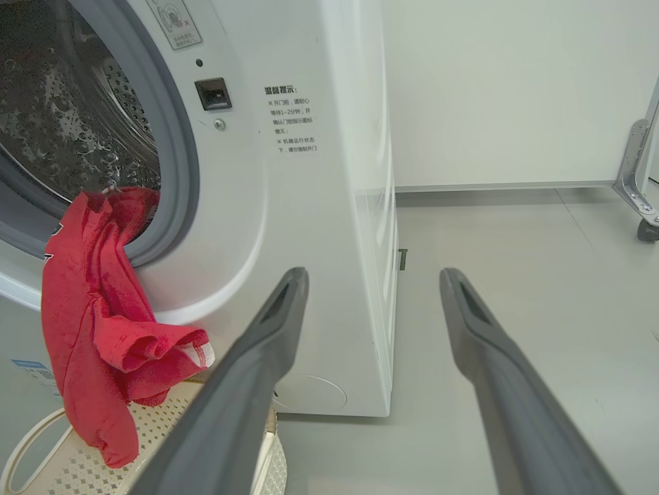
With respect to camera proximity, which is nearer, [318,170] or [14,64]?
[318,170]

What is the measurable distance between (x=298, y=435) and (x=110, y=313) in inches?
11.33

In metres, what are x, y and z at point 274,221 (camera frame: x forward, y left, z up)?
(0.276, 0.044, 0.020)

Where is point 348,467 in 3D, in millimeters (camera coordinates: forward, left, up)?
(412, -23, -285)

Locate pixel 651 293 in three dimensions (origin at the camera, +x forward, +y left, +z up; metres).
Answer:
(0.535, -0.577, -0.081)

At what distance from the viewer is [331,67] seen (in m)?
0.210

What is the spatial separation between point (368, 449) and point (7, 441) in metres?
0.574

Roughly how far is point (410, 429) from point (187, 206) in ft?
1.283

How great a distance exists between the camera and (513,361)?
0.233ft

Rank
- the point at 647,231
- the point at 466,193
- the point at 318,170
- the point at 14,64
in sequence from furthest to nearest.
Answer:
1. the point at 466,193
2. the point at 647,231
3. the point at 14,64
4. the point at 318,170

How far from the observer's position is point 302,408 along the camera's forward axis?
1.482 feet

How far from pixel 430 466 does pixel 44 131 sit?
66.6 cm

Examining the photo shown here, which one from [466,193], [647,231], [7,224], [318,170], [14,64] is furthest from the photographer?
[466,193]

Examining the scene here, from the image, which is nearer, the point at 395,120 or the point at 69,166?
the point at 69,166

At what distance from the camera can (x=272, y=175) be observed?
0.830 ft

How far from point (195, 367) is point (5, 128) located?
364mm

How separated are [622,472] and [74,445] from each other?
0.648 metres

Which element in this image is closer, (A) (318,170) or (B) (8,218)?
(A) (318,170)

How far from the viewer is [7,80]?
0.448m

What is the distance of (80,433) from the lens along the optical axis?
364 mm

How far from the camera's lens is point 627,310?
517 millimetres

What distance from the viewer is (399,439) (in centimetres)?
42.6

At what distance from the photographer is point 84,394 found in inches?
13.87
